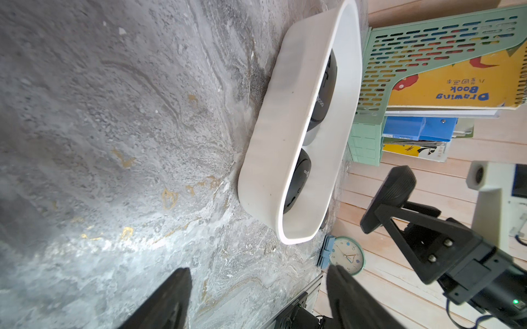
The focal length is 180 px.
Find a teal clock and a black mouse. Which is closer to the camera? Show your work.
Teal clock: at (346, 255), depth ≈ 65.1 cm
Black mouse: at (302, 168), depth ≈ 25.7 cm
Depths: 25.7 < 65.1
Closer: black mouse
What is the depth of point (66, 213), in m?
0.098
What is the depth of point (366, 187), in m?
0.715
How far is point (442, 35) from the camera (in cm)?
40.1
